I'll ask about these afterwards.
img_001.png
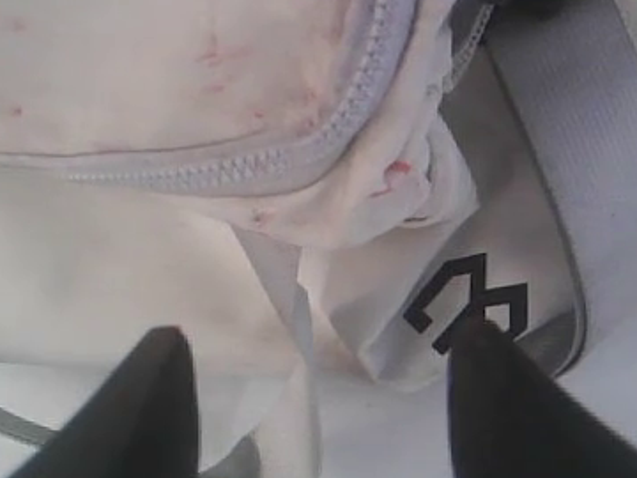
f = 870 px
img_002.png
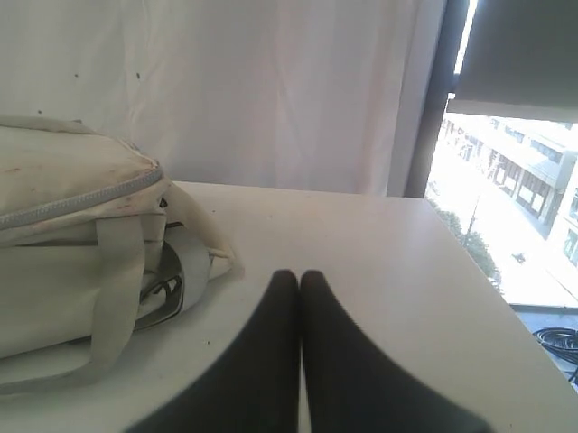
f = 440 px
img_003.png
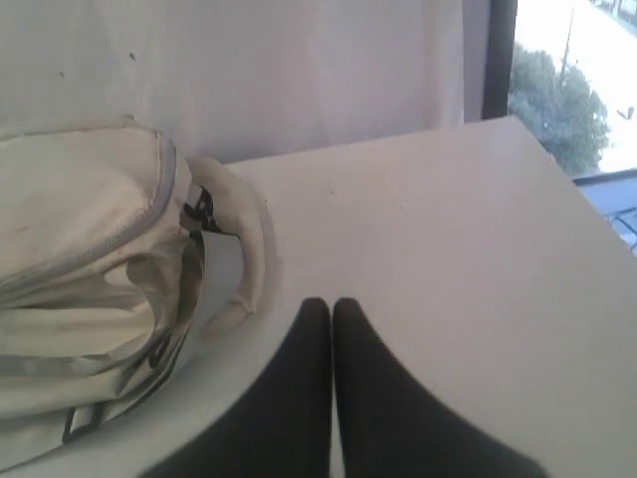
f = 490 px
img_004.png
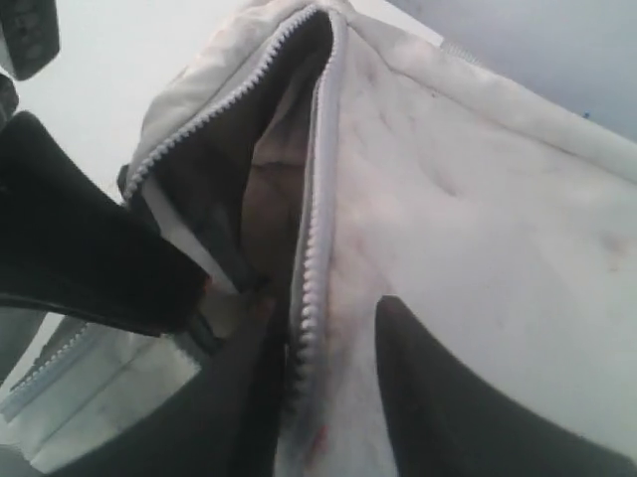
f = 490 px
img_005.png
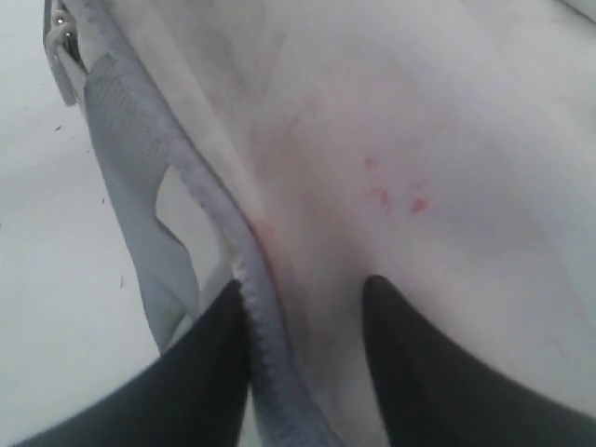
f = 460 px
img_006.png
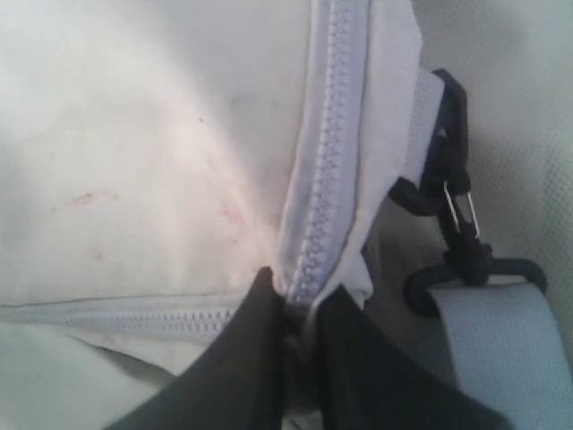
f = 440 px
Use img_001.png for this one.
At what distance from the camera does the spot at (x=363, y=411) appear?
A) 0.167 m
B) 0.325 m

B

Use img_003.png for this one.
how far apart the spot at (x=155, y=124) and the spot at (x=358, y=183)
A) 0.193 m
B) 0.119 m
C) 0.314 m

C

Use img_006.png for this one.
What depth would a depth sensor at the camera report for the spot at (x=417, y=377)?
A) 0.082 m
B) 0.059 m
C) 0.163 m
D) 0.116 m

B

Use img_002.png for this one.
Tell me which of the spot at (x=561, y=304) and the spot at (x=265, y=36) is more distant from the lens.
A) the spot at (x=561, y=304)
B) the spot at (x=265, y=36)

A

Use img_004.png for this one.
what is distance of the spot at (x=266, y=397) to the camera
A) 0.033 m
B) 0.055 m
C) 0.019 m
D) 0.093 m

D

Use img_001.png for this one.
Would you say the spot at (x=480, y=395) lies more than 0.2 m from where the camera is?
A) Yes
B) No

B

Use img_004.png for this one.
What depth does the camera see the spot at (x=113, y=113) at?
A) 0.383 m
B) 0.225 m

A

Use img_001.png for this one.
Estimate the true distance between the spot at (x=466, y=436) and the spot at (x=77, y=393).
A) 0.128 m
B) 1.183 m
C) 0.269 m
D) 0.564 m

C

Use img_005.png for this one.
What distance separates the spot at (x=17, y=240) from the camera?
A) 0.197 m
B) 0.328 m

B

